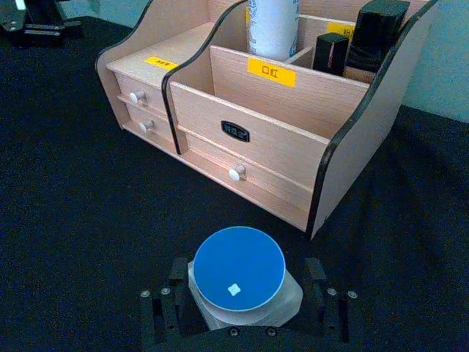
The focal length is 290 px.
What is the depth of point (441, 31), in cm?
31.7
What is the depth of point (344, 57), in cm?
23.6
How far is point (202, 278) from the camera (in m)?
0.16
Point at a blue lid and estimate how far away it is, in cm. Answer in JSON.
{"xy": [238, 262], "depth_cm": 16.6}
